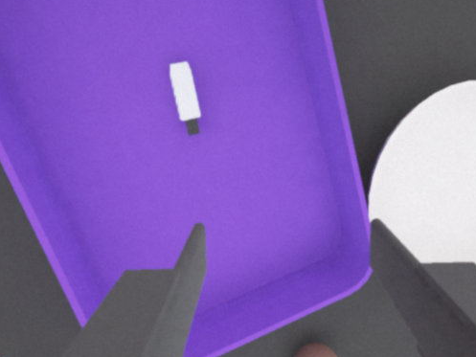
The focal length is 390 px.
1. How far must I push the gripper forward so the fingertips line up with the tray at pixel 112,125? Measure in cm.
12 cm
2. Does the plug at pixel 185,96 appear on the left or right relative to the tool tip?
Left
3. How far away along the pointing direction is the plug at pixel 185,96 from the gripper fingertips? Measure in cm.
12 cm
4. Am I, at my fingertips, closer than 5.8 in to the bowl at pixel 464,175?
No
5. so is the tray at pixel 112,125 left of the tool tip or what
Yes
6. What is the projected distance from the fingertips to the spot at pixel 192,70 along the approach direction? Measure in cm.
14 cm
